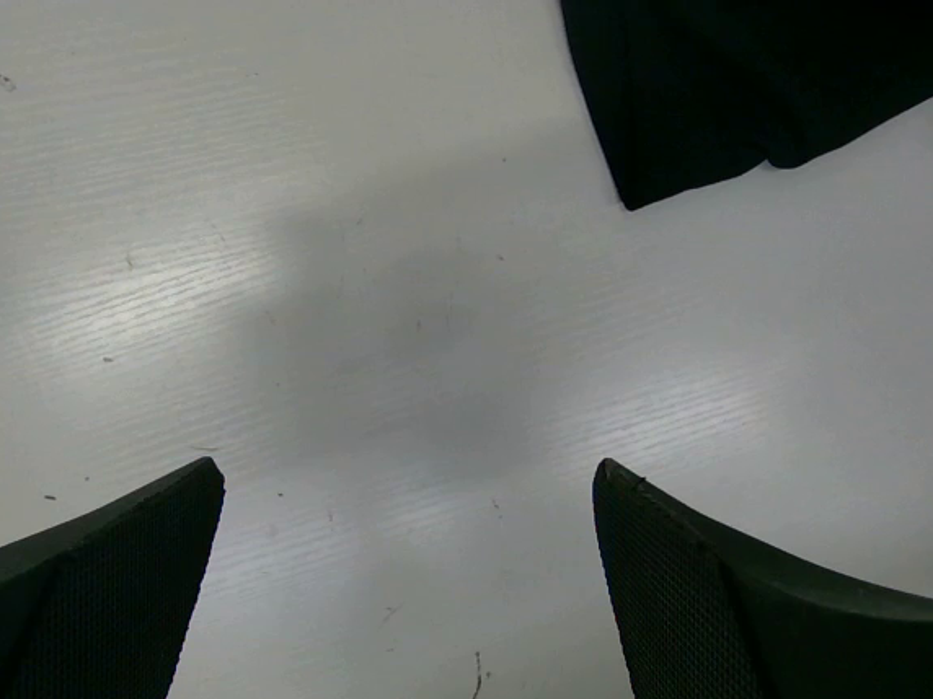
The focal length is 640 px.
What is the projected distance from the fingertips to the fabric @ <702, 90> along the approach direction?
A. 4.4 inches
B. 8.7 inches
B. 8.7 inches
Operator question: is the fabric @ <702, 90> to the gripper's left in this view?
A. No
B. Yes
A. No
